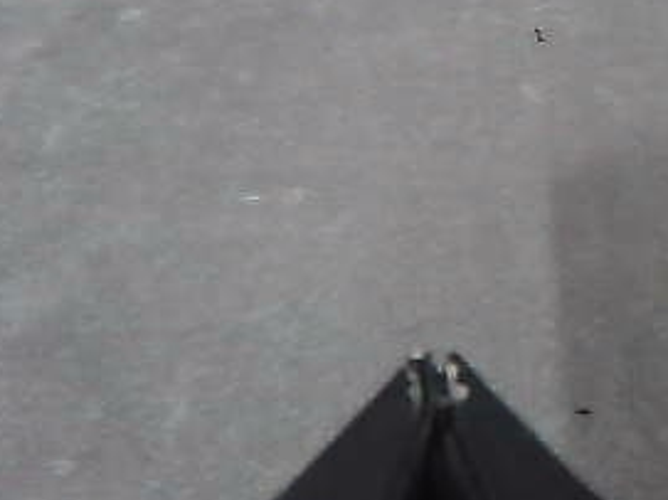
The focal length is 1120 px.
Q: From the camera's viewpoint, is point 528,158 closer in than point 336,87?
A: Yes.
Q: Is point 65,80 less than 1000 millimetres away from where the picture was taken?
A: Yes.
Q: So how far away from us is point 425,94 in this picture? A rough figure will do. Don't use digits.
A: Four hundred seventy-five millimetres.
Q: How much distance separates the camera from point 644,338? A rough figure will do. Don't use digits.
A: Three hundred twenty-eight millimetres.
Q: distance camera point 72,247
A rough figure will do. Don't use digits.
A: Four hundred thirteen millimetres.
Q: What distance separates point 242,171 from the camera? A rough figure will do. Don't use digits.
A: Four hundred forty-two millimetres.
